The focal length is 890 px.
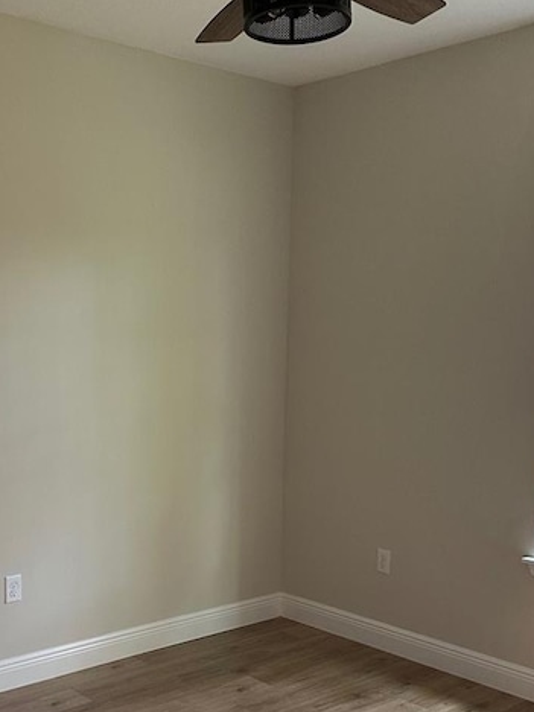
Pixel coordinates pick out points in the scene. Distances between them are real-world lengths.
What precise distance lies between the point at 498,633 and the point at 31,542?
6.44ft

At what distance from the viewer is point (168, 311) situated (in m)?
4.03

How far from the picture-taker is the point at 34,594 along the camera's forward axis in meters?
3.55

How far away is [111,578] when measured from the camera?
12.5ft

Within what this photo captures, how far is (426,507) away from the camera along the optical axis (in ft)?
12.9

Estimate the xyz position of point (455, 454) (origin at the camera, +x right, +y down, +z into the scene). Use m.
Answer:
(0.80, 0.42, 3.84)

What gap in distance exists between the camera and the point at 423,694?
11.7 ft

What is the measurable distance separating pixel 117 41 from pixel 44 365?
1.37m

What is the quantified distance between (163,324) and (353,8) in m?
1.48

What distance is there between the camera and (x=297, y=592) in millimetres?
4504

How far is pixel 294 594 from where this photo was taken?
14.8ft

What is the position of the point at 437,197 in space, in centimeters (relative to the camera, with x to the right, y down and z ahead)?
(72, -66, 393)

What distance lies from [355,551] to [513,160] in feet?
6.11

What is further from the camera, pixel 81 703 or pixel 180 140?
pixel 180 140

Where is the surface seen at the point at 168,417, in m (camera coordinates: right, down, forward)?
(-0.45, 0.28, 4.03)

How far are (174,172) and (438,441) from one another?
1.66 metres

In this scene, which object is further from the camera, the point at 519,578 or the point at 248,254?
the point at 248,254

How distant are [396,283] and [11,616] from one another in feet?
7.21

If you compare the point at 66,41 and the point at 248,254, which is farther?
the point at 248,254

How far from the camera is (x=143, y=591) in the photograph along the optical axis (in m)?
3.95

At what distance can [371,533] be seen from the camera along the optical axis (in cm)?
416
